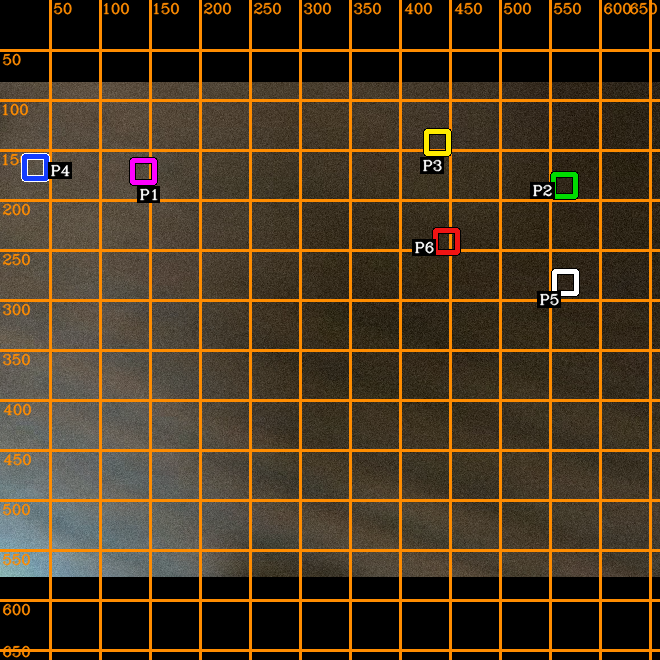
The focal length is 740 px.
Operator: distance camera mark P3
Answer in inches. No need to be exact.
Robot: ~6 in
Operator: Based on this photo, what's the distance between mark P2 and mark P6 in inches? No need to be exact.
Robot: ~1 in
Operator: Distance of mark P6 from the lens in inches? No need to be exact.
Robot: ~6 in
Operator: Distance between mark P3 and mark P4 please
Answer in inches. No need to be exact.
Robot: ~3 in
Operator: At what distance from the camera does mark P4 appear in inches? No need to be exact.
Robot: ~6 in
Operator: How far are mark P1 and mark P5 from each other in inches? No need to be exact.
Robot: ~4 in
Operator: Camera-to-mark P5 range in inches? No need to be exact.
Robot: ~7 in
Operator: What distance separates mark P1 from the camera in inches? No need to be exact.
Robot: ~6 in
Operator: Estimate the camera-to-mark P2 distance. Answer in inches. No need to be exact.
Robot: ~7 in
